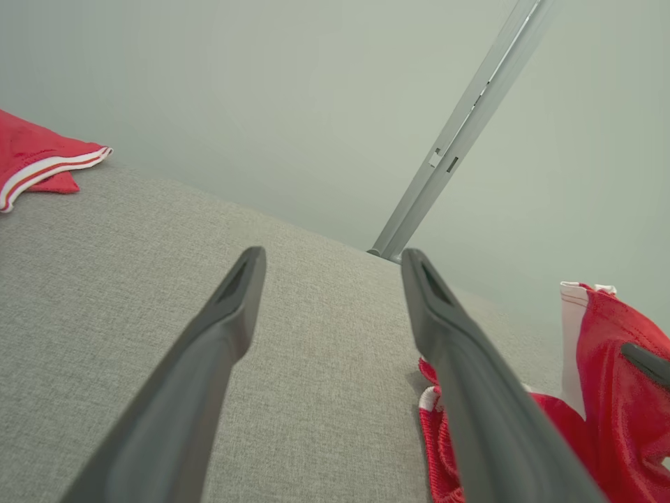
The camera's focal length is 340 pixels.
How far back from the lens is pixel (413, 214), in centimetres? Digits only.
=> 77.1
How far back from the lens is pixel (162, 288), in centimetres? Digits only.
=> 25.6
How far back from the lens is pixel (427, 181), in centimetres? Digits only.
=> 73.3
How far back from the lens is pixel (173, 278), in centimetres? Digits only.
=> 26.9
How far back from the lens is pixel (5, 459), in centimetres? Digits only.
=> 14.2
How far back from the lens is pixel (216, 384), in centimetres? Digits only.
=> 6.9
